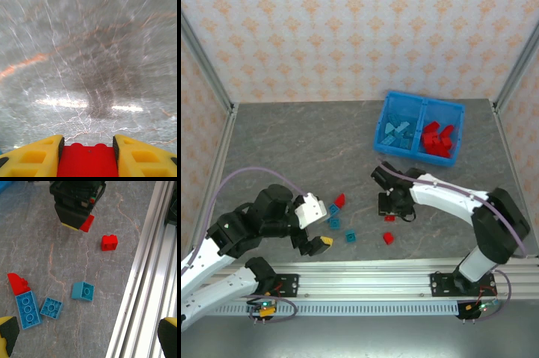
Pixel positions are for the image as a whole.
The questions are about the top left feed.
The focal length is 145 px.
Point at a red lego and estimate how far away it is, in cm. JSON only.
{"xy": [87, 161], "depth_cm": 7.9}
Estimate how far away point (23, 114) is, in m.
0.147
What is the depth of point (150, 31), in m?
0.106
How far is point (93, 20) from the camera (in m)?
0.109
